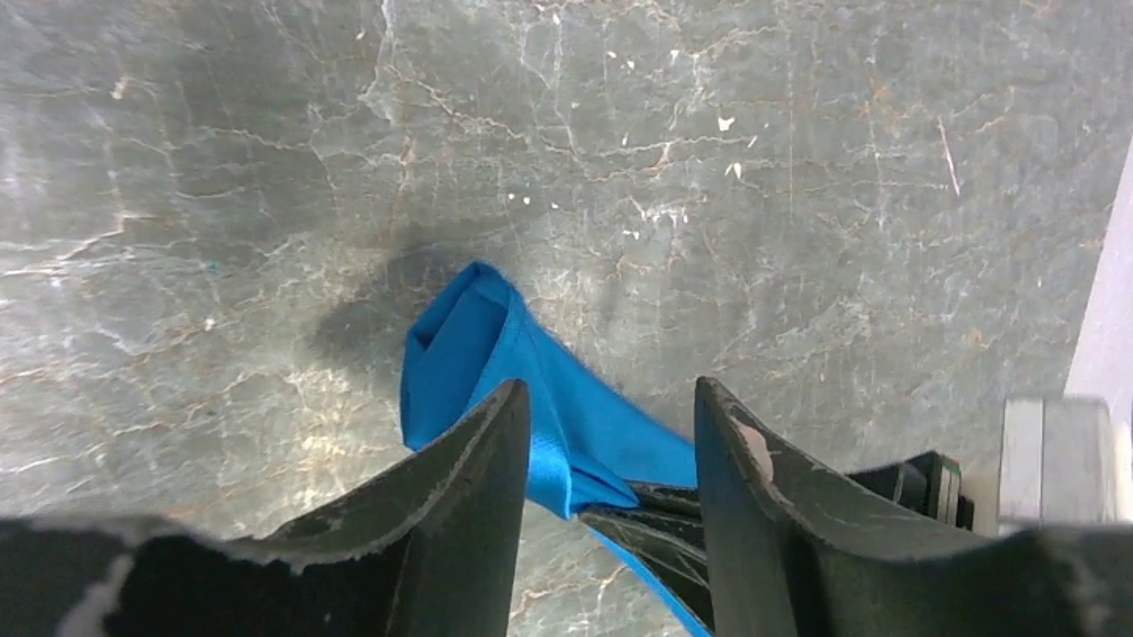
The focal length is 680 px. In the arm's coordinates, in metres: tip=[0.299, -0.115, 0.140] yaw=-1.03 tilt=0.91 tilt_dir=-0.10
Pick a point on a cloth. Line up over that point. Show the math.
Cloth: pixel (476, 343)
Where the gripper would land: (398, 303)
Gap right in the picture ≈ 0.011 m
Gap up in the picture ≈ -0.009 m
Picture right, in the arm's axes = (cos(yaw), sin(yaw)) = (cos(-1.03), sin(-1.03)) = (0.515, -0.857)
Picture up, in the arm's axes = (-sin(yaw), cos(yaw)) = (0.857, 0.515)
Move = gap right × picture right + gap up × picture up = 0.011 × (0.515, -0.857) + (-0.009) × (0.857, 0.515) = (-0.002, -0.014) m
New position = tip + move = (0.299, -0.115) + (-0.002, -0.014) = (0.297, -0.129) m
Length of the move = √((-0.002)² + (-0.014)²) = 0.014 m
Already lined up (within 0.02 m)? 0.014 < 0.02, so yes
